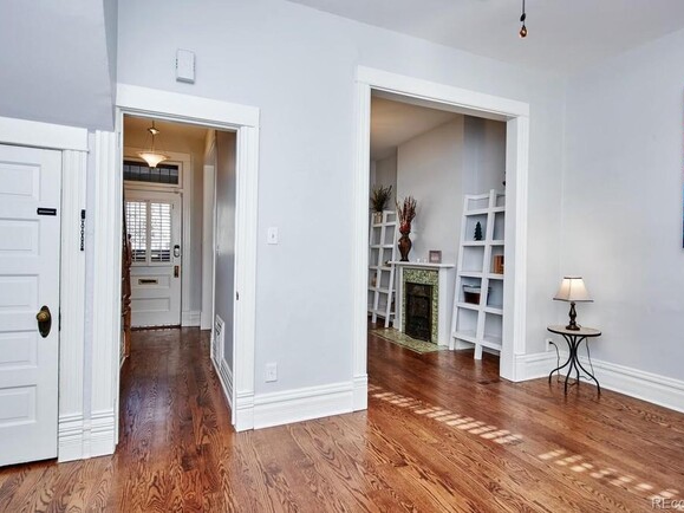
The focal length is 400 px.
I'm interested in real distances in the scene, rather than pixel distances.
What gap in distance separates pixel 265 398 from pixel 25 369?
53.8 inches

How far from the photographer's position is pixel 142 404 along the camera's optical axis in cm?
310

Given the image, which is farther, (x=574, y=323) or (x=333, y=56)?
(x=574, y=323)

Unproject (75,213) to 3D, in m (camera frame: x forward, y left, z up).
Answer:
(2.30, 1.51, 0.24)

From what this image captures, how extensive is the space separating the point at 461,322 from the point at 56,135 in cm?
441

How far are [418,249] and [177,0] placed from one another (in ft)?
14.5

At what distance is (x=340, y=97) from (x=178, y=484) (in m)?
2.63

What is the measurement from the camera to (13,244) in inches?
86.8

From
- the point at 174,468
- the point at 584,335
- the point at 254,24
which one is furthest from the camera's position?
the point at 584,335

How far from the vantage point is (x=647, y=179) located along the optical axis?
10.8ft

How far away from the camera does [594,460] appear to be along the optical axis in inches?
91.2

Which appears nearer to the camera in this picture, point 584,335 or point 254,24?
point 254,24

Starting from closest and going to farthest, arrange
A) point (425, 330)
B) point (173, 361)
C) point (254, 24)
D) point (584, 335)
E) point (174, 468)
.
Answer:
point (174, 468)
point (254, 24)
point (584, 335)
point (173, 361)
point (425, 330)

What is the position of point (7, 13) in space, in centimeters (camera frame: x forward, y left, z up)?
(186, 153, 111)

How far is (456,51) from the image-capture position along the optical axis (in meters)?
3.41

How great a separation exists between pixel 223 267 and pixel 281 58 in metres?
2.04

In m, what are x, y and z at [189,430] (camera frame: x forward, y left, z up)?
(2.67, 1.00, -1.15)

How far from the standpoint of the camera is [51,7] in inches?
73.4

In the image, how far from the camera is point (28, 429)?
2.22 m

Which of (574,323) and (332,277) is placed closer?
(332,277)

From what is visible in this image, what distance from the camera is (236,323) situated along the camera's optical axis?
2726 millimetres

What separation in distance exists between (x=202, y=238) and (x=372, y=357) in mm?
3367

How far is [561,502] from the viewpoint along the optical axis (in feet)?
6.29
